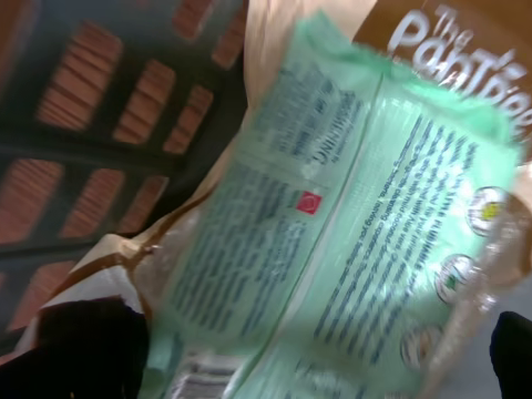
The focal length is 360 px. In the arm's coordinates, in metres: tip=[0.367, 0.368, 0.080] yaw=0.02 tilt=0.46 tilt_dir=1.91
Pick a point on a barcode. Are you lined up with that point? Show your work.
Barcode: at (206, 371)
Going straight down, the gripper lands at: (311, 327)
Error right in the picture ≈ -0.024 m
Error up in the picture ≈ -0.010 m
Picture right, in the arm's axes = (cos(yaw), sin(yaw)) = (cos(0.02), sin(0.02)) = (1.000, 0.020)
Picture up, in the arm's axes = (-sin(yaw), cos(yaw)) = (-0.020, 1.000)
Move = error right × picture right + error up × picture up = -0.024 × (1.000, 0.020) + (-0.010) × (-0.020, 1.000) = (-0.024, -0.010) m
Goal = tip + move = (0.367, 0.368) + (-0.024, -0.010) = (0.343, 0.358) m
Length of the move = √((-0.024)² + (-0.010)²) = 0.026 m
Lined up (within 0.02 m)? 0.026 ≥ 0.02, so no
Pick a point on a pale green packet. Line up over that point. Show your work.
Pale green packet: at (388, 270)
Going straight down, the gripper lands at: (311, 327)
Error right in the picture ≈ 0.020 m
Error up in the picture ≈ 0.017 m
Picture right, in the arm's axes = (cos(yaw), sin(yaw)) = (cos(0.02), sin(0.02)) = (1.000, 0.020)
Picture up, in the arm's axes = (-sin(yaw), cos(yaw)) = (-0.020, 1.000)
Move = error right × picture right + error up × picture up = 0.020 × (1.000, 0.020) + 0.017 × (-0.020, 1.000) = (0.020, 0.017) m
Goal = tip + move = (0.367, 0.368) + (0.020, 0.017) = (0.387, 0.385) m
Length of the move = √(0.020² + 0.017²) = 0.026 m
Already lined up (within 0.02 m)? 0.026 ≥ 0.02, so no
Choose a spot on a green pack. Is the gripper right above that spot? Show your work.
Green pack: at (359, 195)
Going straight down, the gripper lands at: (311, 327)
Error right in the picture ≈ 0.013 m
Error up in the picture ≈ 0.035 m
Picture right, in the arm's axes = (cos(yaw), sin(yaw)) = (cos(0.02), sin(0.02)) = (1.000, 0.020)
Picture up, in the arm's axes = (-sin(yaw), cos(yaw)) = (-0.020, 1.000)
Move = error right × picture right + error up × picture up = 0.013 × (1.000, 0.020) + 0.035 × (-0.020, 1.000) = (0.012, 0.035) m
Goal = tip + move = (0.367, 0.368) + (0.012, 0.035) = (0.379, 0.403) m
Length of the move = √(0.012² + 0.035²) = 0.037 m
Lined up (within 0.02 m)? 0.037 ≥ 0.02, so no
